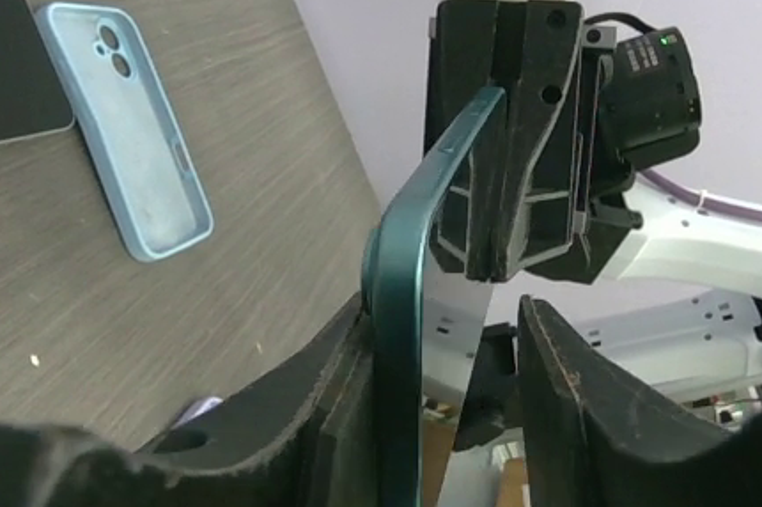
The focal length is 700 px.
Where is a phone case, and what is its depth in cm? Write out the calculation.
Position in the image: (101, 59)
Opposite edges: (80, 5), (177, 251)
Apparent span = √((177 - 80)² + (251 - 5)²) = 264 px
Physical span ≈ 15.3 cm
Depth = focal length × physical span / apparent span = 700 × 15.3 / 264 = 40.6 cm
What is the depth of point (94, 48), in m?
0.41
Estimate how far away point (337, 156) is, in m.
0.74
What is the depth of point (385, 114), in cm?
81.4
